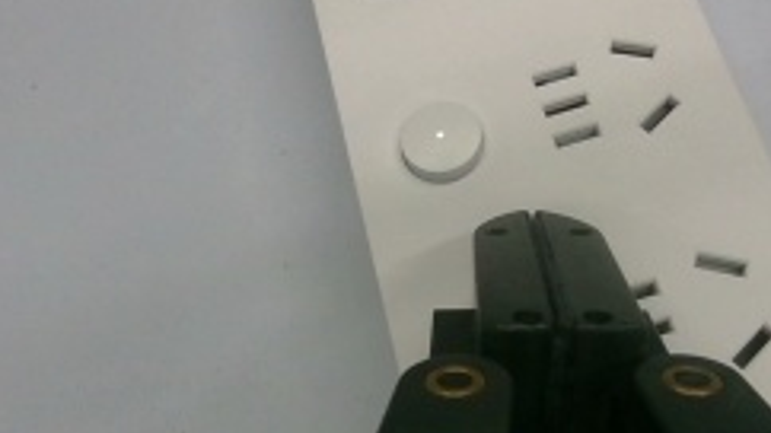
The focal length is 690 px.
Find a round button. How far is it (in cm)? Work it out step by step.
Pixel: (441, 138)
Edge pixels: (399, 143), (482, 143)
Apparent size = 482 - 399 = 83 px
True size ≈ 1.5 cm
Depth = focal length × true size / apparent size = 690 × 1.5 / 83 = 12.5 cm
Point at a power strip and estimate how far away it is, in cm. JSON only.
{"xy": [559, 103], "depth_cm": 13.1}
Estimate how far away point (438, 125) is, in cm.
12.9
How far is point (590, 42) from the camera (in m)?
0.13
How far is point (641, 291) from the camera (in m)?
0.12
